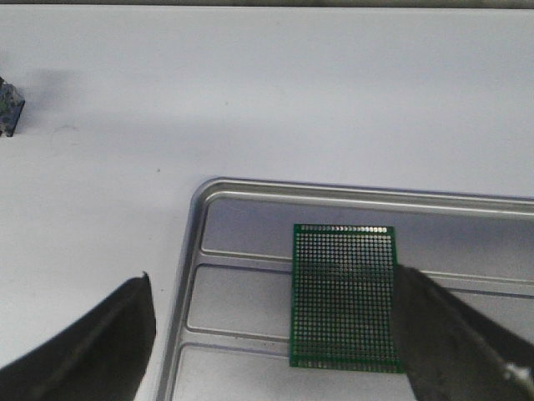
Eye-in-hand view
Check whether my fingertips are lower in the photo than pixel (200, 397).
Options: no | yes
no
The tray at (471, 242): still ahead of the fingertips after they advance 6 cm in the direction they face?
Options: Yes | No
Yes
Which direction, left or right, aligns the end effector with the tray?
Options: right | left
right
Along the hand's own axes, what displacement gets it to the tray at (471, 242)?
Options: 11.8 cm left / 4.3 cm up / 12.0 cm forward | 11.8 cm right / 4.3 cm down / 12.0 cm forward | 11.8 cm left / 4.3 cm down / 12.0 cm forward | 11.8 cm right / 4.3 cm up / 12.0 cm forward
11.8 cm right / 4.3 cm down / 12.0 cm forward
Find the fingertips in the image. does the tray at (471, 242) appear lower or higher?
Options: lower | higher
higher
